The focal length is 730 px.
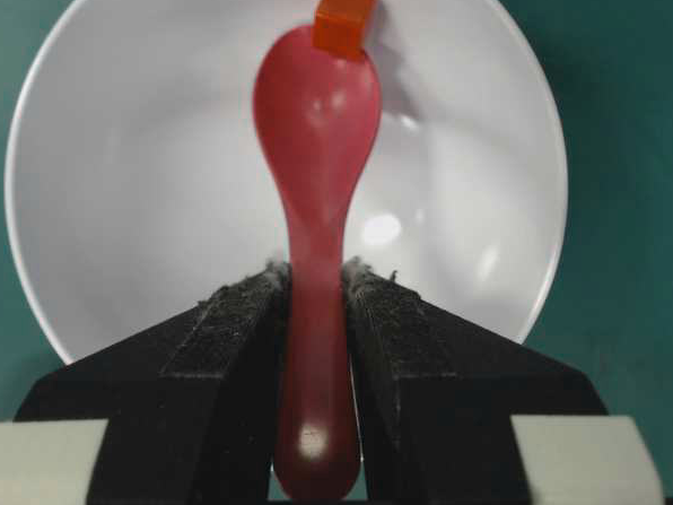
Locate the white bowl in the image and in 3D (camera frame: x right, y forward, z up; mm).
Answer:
(138, 200), at (-67, 247, 18)

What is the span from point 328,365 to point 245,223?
4.66 inches

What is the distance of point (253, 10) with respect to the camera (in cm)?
23.7

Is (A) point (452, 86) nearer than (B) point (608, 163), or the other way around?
(A) point (452, 86)

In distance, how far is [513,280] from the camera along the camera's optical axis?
8.16 inches

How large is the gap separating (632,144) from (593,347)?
74 mm

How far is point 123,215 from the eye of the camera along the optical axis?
0.243m

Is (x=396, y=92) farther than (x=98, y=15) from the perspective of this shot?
Yes

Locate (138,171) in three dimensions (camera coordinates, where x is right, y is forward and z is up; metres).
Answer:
(-0.067, 0.246, 0.027)

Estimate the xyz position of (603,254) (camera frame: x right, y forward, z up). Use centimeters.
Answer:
(9.6, 26.6, -0.1)

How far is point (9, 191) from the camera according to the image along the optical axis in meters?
0.210

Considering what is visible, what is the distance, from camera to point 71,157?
227mm

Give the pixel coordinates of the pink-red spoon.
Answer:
(318, 144)

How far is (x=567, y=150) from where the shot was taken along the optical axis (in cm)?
26.4

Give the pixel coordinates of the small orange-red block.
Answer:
[342,20]

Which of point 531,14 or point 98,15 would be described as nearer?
point 98,15

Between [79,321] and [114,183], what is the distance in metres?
0.049

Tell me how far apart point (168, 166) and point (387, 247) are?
81 mm

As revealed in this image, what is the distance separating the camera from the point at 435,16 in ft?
0.714

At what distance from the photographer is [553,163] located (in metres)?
0.198
